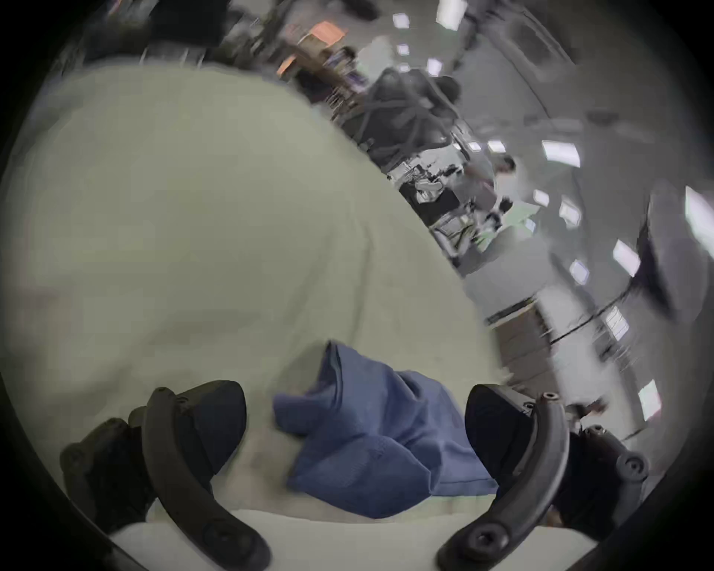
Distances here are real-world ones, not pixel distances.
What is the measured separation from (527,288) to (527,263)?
46.1 cm

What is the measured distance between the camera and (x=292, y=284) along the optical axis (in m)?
0.191

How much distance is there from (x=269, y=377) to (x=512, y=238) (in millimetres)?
3938

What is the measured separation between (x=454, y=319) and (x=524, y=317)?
1.035 m

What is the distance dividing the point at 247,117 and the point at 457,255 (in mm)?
3242

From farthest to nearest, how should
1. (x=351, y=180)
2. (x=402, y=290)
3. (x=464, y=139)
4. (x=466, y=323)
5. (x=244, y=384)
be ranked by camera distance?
(x=464, y=139)
(x=466, y=323)
(x=351, y=180)
(x=402, y=290)
(x=244, y=384)

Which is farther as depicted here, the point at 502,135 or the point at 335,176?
the point at 502,135

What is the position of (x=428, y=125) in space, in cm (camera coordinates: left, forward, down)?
(-35.2, 80.7, -79.4)

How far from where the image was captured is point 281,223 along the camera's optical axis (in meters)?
0.221

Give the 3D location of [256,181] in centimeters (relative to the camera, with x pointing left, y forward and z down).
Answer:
(12.4, 22.1, -12.9)

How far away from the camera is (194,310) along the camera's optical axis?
0.110 metres

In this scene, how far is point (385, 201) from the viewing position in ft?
2.053

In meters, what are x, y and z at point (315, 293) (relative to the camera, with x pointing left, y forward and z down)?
(0.042, 0.210, 0.007)

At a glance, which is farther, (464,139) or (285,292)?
(464,139)

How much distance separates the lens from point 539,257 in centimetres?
254.9

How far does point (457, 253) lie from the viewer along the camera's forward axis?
3039mm

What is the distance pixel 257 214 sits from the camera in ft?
0.649

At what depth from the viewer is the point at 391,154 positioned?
1.106m

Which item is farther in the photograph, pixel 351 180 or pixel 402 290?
pixel 351 180

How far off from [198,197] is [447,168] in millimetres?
3967

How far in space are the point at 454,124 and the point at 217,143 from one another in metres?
1.098

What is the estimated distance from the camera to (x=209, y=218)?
149 millimetres

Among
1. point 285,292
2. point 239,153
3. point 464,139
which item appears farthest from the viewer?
point 464,139
